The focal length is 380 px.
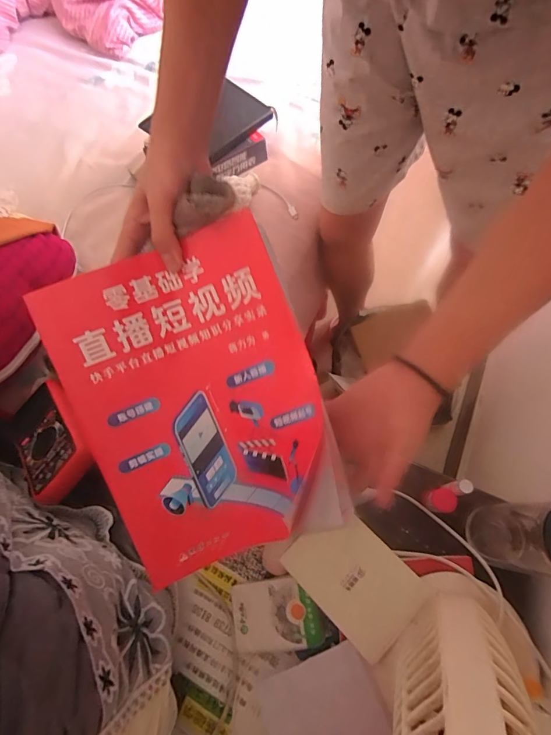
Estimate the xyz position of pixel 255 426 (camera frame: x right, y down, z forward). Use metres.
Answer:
(-0.019, 0.055, 0.356)

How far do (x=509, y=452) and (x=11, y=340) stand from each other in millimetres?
743

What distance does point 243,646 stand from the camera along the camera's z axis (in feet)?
1.47

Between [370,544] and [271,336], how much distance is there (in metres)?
0.29

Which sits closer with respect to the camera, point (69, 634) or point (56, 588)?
point (69, 634)

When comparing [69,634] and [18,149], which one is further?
[18,149]

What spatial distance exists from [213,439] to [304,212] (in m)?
0.49

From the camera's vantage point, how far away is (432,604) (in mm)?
436

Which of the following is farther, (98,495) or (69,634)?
(98,495)

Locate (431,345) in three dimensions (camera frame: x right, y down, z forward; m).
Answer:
(0.141, -0.020, 0.346)

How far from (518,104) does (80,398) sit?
0.54 metres

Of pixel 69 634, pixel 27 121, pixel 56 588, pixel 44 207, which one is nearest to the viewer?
pixel 69 634

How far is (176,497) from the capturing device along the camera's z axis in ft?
1.16

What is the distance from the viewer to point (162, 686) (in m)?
0.36

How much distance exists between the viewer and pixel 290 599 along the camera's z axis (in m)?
0.45

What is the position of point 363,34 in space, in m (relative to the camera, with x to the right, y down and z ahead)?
(0.097, -0.368, 0.425)

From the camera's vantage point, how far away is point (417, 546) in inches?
19.68

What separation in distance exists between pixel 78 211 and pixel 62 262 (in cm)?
17.4

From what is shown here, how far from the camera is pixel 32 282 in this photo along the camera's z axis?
56.0 centimetres

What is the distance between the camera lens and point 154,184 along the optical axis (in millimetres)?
322

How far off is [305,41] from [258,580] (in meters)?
1.01

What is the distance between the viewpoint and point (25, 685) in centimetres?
24.4

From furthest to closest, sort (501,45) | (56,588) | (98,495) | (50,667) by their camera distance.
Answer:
(98,495)
(501,45)
(56,588)
(50,667)
